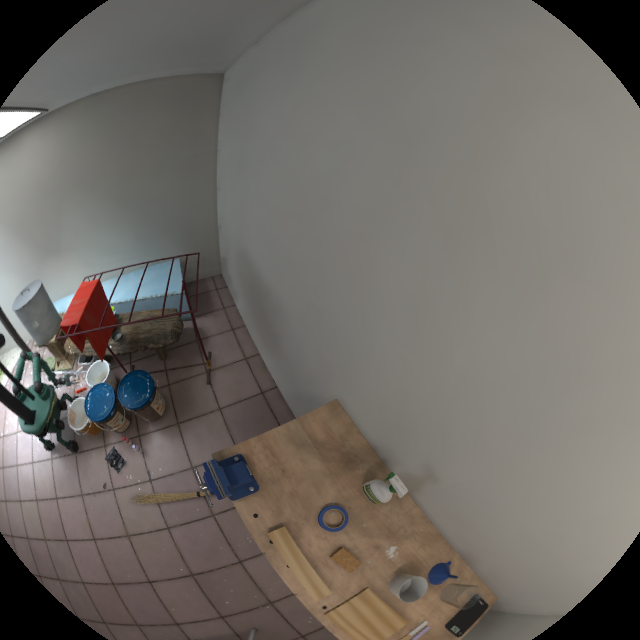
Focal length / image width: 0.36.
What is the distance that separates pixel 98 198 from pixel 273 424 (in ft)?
9.47

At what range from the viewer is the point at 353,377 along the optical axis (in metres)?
0.87

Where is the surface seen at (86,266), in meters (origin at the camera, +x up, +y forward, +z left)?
(0.634, 1.685, 2.769)

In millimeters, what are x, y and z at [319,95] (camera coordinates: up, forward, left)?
(769, 527, 2)

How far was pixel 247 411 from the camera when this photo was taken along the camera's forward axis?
5.764 ft

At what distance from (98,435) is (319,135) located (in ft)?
8.59

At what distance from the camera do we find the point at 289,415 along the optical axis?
180.3cm

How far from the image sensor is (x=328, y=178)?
656 millimetres

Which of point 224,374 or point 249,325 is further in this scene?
point 249,325

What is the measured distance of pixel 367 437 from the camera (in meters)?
0.91

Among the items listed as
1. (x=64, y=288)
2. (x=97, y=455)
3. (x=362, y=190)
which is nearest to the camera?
(x=362, y=190)

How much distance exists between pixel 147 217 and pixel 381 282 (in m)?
2.66

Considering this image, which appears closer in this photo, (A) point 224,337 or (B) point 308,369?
(B) point 308,369

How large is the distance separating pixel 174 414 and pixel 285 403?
98.5cm

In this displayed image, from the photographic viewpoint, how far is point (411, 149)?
391mm

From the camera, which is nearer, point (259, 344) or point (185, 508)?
point (185, 508)

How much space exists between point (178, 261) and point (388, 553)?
3195 mm

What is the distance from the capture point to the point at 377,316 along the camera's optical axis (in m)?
0.67

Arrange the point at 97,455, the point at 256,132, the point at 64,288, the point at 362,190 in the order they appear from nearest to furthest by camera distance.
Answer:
the point at 362,190 < the point at 256,132 < the point at 97,455 < the point at 64,288

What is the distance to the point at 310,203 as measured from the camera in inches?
30.81

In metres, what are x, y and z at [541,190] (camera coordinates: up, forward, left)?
(0.212, 0.210, -0.363)

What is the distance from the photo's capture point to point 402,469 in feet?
2.44

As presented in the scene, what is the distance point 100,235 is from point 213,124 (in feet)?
5.67
